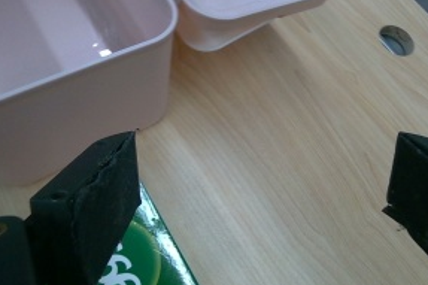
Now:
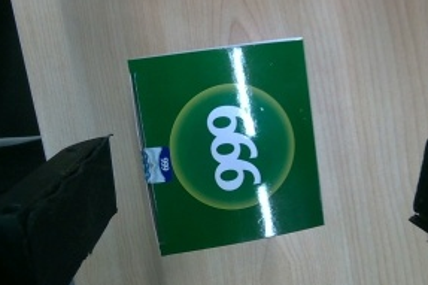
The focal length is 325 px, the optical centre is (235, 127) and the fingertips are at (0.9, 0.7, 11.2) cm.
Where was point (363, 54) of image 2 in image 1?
[214, 164]
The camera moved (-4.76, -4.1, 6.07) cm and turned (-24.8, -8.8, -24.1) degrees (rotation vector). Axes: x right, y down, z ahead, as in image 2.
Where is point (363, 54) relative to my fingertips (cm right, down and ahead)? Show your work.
Same point in image 1: (214, 164)
Lens distortion: small
Without the rotation = (214, 164) rotated by (24.8, 8.8, 24.1) degrees = (280, 22)
Shift in x = 280 - 363 = -83 px
Pixels from centre = 280 - 235 = 45 px
Depth = (focal length * move right - pixels from centre * move ahead) / shift = (325 * (-4.76) - 45 * 6.07) / (-83) = (-1547 - 273.15) / (-83) = -1820.15 / (-83) = 21.9 cm
Right of the camera = (x - centre x) * depth / focal length = (363 - 235) * 21.9 / 325 = 8.6 cm
Down from the camera = (y - centre y) * depth / focal length = (54 - 127) * 21.9 / 325 = -4.9 cm
From the fingertips = (right, down, depth) - fingertips = (8.6, -4.9, 21.9) - (0.9, 0.7, 11.2) = (7.7, -5.6, 10.7) cm
If I closed now, would that point be between the fingertips? no
